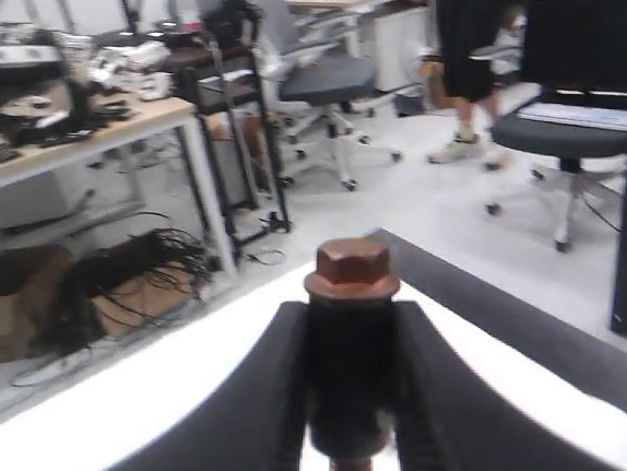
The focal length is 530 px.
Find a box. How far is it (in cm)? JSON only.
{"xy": [31, 272], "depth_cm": 202.8}
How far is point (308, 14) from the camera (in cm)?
354.5
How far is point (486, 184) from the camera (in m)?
2.449
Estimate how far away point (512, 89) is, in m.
3.556
